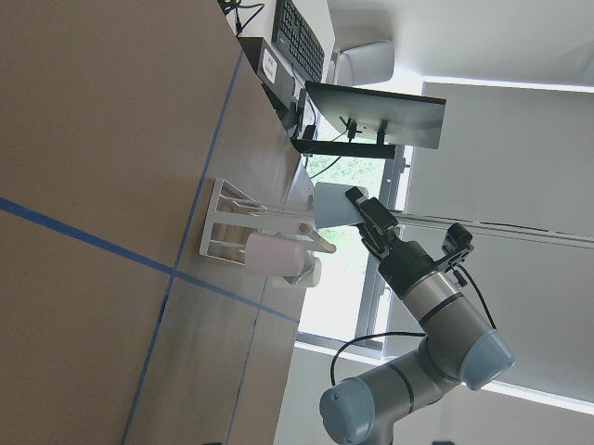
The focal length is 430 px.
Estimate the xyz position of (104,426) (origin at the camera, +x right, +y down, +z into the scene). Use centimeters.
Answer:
(-24.2, 25.4, 54.0)

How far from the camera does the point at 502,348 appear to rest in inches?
21.91

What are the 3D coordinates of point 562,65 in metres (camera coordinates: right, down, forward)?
(1.457, -0.878, 2.357)

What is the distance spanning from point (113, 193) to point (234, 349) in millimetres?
505

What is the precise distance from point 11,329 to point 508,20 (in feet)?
8.006

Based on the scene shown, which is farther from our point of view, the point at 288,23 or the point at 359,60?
the point at 359,60

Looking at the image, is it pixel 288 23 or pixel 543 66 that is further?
pixel 543 66

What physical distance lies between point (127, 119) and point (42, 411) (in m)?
0.327

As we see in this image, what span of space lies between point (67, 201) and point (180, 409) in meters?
0.438

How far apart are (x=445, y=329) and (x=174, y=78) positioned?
49.7cm

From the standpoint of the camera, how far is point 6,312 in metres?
0.387

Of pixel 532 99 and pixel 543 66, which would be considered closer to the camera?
pixel 543 66

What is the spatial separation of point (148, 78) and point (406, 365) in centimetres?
51.8

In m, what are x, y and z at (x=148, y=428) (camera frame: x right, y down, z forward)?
(-0.220, 0.300, 0.634)

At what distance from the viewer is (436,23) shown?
224.4 centimetres

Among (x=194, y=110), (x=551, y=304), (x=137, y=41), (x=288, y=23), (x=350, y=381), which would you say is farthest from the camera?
(x=551, y=304)

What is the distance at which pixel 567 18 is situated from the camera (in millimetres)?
2035

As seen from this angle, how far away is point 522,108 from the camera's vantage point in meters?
2.637

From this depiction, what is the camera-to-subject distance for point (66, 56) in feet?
1.344

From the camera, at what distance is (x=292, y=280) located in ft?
2.462

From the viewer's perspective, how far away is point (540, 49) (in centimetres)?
228.0

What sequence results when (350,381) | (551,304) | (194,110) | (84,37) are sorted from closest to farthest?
1. (84,37)
2. (350,381)
3. (194,110)
4. (551,304)

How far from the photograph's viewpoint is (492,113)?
8.784ft
